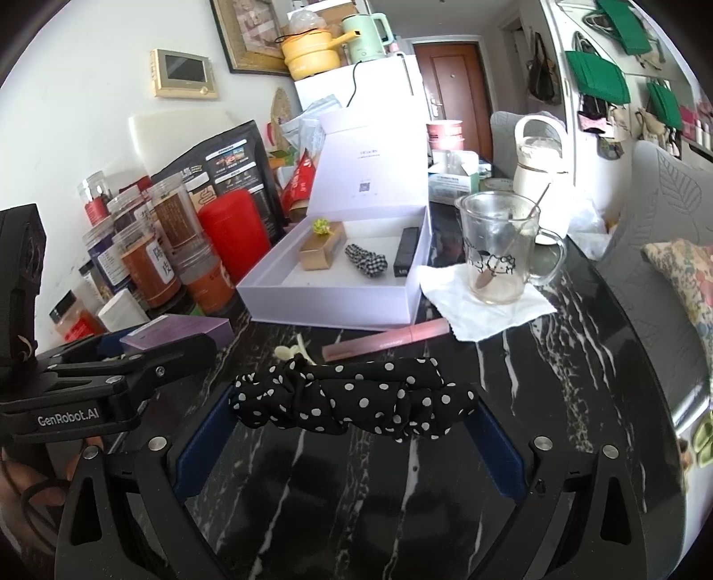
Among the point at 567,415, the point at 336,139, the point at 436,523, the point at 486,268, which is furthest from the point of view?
the point at 336,139

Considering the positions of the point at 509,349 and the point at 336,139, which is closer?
the point at 509,349

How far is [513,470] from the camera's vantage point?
2.41 inches

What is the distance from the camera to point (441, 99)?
284.0 centimetres

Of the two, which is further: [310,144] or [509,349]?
[310,144]

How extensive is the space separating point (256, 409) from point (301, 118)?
2.513ft

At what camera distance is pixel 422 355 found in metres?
0.259

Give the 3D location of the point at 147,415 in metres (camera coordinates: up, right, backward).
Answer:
(-0.145, -0.267, -0.267)

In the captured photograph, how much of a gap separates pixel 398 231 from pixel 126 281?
44.1 cm

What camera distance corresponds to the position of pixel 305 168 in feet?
1.748

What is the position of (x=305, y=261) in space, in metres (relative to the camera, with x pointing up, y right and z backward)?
(0.067, -0.071, -0.422)

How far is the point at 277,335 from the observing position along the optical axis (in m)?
0.334

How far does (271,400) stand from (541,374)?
23.1 centimetres

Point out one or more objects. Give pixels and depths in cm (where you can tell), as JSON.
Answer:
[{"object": "black polka-dot scrunchie", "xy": [352, 402], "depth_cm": 9.1}, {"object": "white napkin", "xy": [485, 308], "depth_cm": 28.0}, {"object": "purple box", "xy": [178, 335]}, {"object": "spoon", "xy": [485, 278], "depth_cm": 26.2}, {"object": "pink tube", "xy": [387, 341], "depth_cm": 27.1}, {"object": "cream hair clip", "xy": [292, 350]}]

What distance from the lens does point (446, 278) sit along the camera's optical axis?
1.103 feet

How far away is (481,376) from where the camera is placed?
22.1 cm

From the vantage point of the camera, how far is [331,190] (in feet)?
1.573

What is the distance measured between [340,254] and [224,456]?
1.136ft
